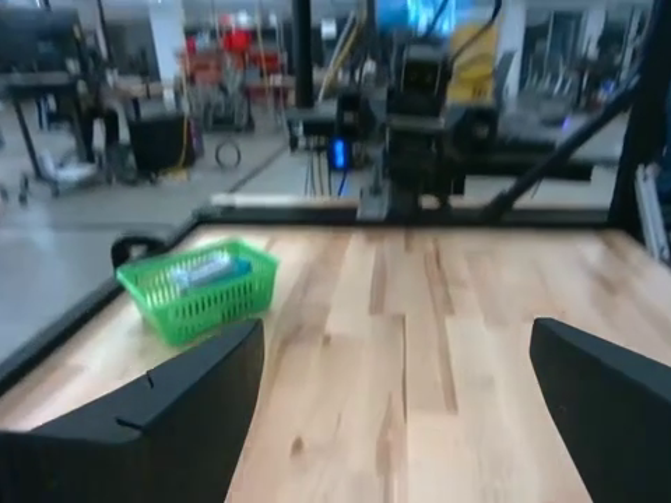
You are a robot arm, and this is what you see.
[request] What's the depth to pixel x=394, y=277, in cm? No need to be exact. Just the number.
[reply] 61
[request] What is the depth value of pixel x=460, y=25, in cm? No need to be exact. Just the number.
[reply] 103
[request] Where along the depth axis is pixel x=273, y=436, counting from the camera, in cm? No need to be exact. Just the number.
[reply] 36
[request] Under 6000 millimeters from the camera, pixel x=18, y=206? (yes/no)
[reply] Yes.
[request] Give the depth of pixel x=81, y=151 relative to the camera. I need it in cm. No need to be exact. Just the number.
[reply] 447
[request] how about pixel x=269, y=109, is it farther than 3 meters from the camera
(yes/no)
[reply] Yes.
